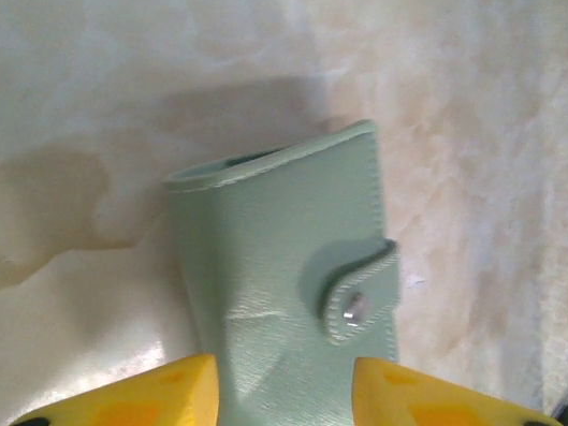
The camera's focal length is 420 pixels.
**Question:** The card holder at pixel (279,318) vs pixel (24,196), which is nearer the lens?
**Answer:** pixel (24,196)

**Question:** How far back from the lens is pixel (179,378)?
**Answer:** 79 millimeters

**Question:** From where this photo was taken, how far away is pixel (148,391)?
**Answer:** 72 millimeters

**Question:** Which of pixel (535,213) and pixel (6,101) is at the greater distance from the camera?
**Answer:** pixel (535,213)

